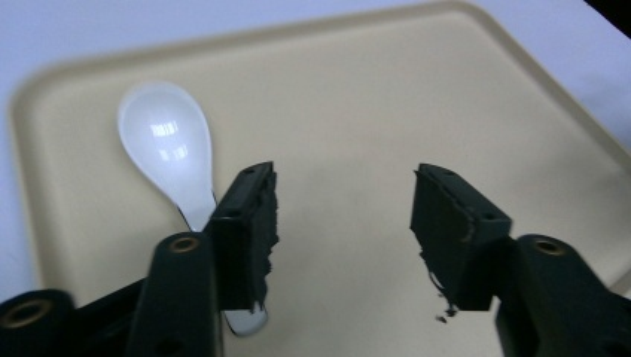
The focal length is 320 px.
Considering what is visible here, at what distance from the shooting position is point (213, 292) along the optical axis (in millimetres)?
59

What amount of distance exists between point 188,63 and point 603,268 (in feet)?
1.00

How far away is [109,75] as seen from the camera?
7.84 inches

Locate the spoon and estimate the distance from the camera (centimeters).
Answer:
(167, 146), 17.2 centimeters

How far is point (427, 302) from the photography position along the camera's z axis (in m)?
0.17

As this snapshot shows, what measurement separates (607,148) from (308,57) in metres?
0.25

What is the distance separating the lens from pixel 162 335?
4.9 centimetres

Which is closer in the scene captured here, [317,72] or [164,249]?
[164,249]

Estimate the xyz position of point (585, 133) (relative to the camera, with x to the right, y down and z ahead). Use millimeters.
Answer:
(223, -38, 264)

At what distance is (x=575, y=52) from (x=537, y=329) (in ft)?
1.26

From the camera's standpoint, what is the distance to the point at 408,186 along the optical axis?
208mm

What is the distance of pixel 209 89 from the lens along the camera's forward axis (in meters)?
0.21

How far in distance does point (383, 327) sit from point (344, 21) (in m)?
0.23

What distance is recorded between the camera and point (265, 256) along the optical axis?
0.293 ft

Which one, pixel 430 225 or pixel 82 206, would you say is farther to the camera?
pixel 82 206

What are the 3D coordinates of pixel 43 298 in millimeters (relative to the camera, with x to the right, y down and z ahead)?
(-50, 22, 59)

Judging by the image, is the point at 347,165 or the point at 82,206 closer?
the point at 82,206

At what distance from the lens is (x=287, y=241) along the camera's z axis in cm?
17.4
